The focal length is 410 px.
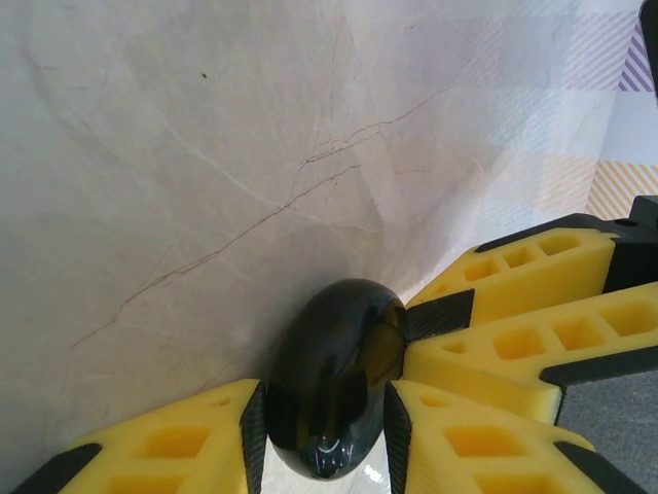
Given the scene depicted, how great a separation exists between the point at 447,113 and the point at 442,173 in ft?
0.069

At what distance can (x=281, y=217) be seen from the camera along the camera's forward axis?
88 millimetres

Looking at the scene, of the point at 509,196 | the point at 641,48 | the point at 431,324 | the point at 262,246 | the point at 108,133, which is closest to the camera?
the point at 108,133

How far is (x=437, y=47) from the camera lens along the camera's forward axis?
0.119 meters

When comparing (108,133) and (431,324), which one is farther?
(431,324)

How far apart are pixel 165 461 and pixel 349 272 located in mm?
69

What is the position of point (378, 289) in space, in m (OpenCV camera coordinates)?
(0.014, 0.010, 0.102)

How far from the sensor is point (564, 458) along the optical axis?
58 mm

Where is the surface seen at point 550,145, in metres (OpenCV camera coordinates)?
(0.152, -0.068, 0.267)

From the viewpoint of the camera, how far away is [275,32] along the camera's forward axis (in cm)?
7.3

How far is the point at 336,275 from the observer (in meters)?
0.111

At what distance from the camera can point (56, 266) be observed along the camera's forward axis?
0.182ft

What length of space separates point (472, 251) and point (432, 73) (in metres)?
0.059

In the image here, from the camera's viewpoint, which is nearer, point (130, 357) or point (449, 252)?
point (130, 357)

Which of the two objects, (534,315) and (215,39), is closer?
(215,39)

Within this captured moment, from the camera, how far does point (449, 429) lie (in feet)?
0.225

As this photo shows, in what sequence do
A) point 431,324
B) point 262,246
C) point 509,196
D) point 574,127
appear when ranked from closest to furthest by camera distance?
1. point 262,246
2. point 431,324
3. point 509,196
4. point 574,127

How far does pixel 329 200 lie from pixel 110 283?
0.175ft

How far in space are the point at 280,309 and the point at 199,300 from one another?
0.078ft

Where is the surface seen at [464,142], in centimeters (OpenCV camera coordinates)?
(5.4, -4.0, 15.4)

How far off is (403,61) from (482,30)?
0.054 metres

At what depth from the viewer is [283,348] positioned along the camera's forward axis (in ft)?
0.297

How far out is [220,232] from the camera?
0.076 meters
